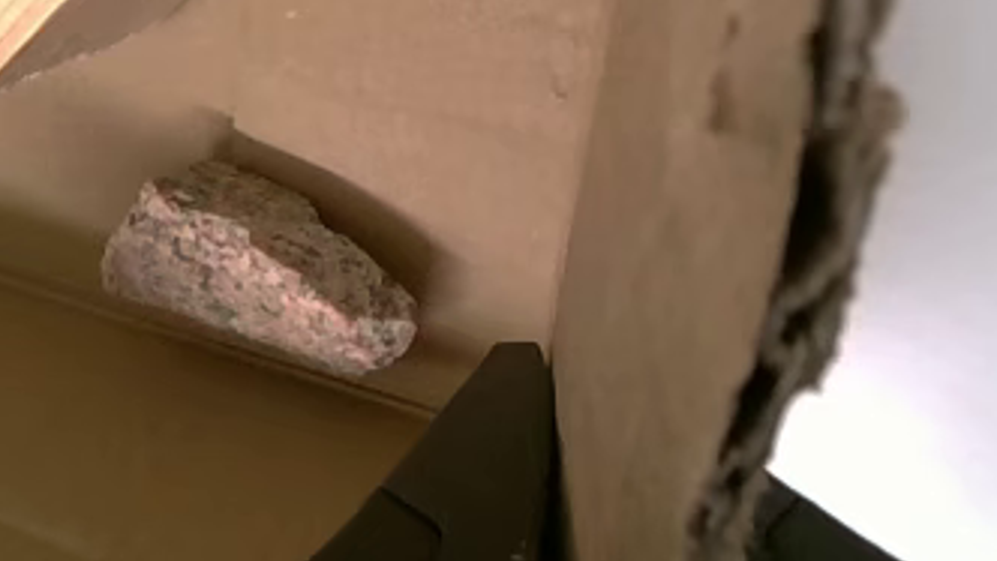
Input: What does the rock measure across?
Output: 3.2 centimetres
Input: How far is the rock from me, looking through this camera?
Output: 23.4 centimetres
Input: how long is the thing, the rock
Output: 6.2 centimetres
